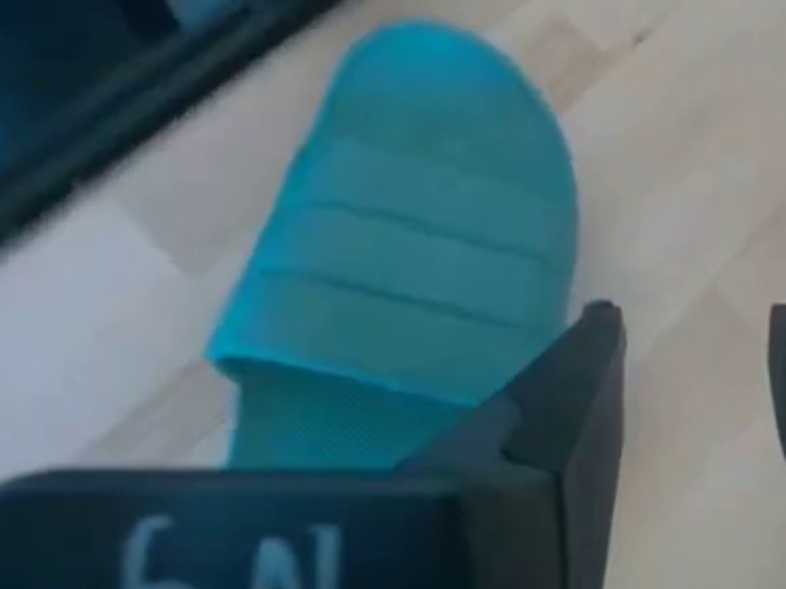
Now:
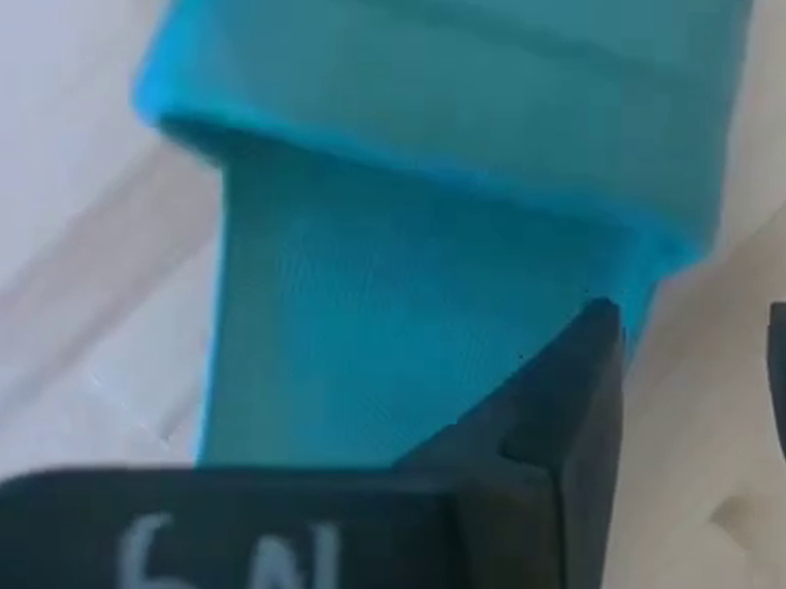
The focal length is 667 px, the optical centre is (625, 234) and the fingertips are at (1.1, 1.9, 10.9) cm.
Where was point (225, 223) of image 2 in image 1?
[239, 409]
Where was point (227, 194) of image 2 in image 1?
[241, 394]
